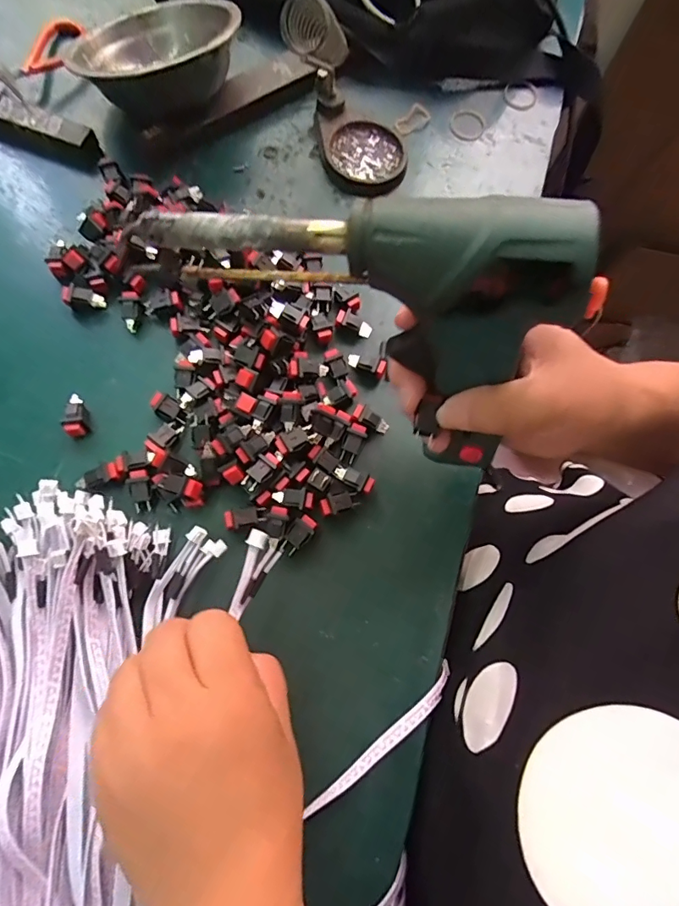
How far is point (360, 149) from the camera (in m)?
0.382
